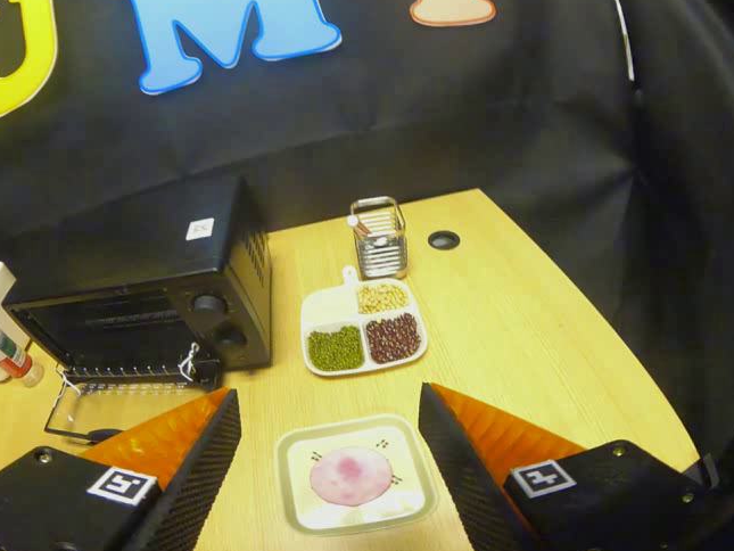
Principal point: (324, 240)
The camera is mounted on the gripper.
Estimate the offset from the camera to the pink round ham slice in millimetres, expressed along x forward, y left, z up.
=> [296, -26, -266]
